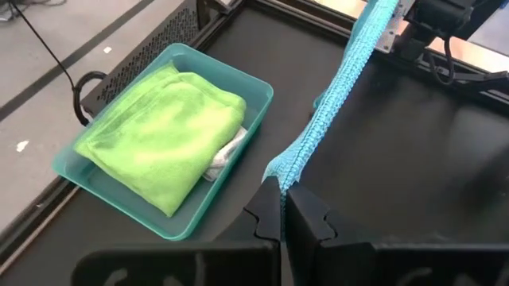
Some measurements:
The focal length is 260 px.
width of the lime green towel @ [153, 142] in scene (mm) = 156
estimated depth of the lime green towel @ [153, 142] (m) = 0.342
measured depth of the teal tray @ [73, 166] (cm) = 32.2
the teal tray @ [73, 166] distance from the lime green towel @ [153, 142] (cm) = 10.0
